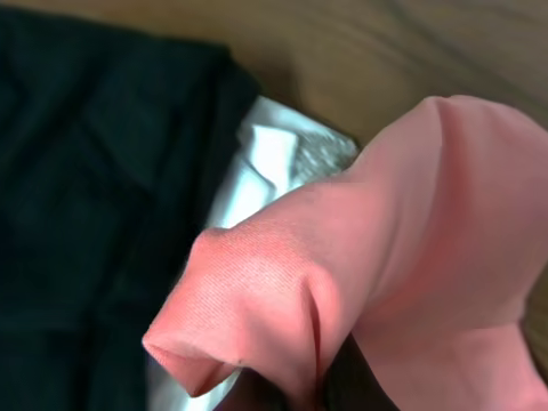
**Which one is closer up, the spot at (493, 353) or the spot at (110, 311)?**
The spot at (110, 311) is closer to the camera.

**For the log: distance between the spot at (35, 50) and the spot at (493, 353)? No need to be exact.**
About 292 mm apart.

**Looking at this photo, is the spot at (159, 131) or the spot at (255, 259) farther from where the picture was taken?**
Farther: the spot at (159, 131)

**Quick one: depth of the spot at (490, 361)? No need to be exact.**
208 mm from the camera.

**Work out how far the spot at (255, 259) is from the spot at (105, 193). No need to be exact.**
Close to 106 mm.

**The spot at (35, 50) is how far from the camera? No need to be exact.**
The camera is 182 mm from the spot at (35, 50).

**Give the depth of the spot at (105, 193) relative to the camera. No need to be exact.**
About 162 mm.

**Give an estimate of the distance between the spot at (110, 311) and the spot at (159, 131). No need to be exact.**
I'd say 83 mm.

